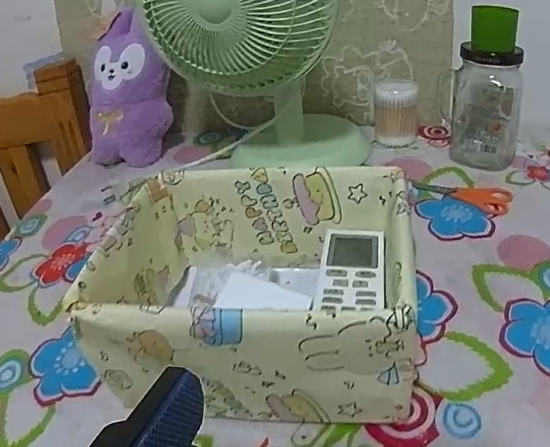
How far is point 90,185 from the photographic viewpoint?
623 mm

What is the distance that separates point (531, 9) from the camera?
1.726ft

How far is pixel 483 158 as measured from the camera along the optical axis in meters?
0.505

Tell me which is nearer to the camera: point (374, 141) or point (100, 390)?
point (100, 390)

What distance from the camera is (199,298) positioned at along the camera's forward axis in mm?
377

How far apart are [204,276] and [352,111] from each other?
37.6 centimetres

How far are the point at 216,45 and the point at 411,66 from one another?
0.302m

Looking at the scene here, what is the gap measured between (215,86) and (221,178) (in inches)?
6.90

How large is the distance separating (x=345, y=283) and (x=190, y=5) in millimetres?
297

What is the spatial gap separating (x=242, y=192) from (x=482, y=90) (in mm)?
295

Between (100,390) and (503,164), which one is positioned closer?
(100,390)

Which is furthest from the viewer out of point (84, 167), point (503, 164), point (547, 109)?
point (84, 167)

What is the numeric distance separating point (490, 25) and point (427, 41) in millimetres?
156

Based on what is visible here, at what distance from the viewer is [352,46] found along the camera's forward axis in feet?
2.016

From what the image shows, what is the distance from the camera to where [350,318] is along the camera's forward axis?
0.218 m

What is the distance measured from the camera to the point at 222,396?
0.270 meters

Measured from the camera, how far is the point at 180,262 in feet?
1.309

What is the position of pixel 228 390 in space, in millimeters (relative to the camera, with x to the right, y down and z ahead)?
(-30, 95, 264)

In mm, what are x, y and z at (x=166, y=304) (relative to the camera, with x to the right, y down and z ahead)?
(-88, 62, 371)

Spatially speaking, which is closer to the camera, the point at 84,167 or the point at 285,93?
the point at 285,93

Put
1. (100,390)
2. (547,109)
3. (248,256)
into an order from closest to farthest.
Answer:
1. (100,390)
2. (248,256)
3. (547,109)

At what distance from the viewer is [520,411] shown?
0.254 meters

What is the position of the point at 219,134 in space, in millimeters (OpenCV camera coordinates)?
(-85, -130, 698)
